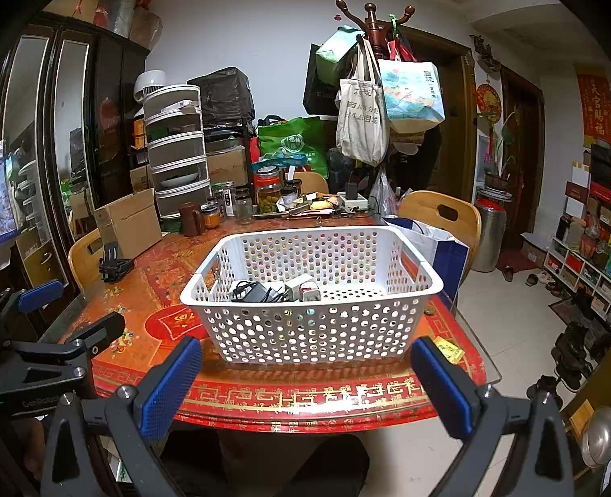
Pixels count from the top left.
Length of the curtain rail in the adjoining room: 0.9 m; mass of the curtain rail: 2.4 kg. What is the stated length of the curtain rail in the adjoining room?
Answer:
0.9 m
Measure how far the surface at (149, 238) and the white perforated basket at (313, 331) are from each other. Round it. Use a full sentence.
Answer:
The distance separating the surface at (149, 238) and the white perforated basket at (313, 331) is roughly 78 cm.
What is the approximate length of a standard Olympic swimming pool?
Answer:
50 metres
Depth ordering question: the surface at (149, 238) in front of the white perforated basket at (313, 331) relative to the camera?
Answer:
No
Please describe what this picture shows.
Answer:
The picture shows a cluttered room in which robotic grippers are positioned around a table with a red patterned covering, which holds a white plastic basket, jars and a cardboard box.
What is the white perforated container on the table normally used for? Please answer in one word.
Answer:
Storage
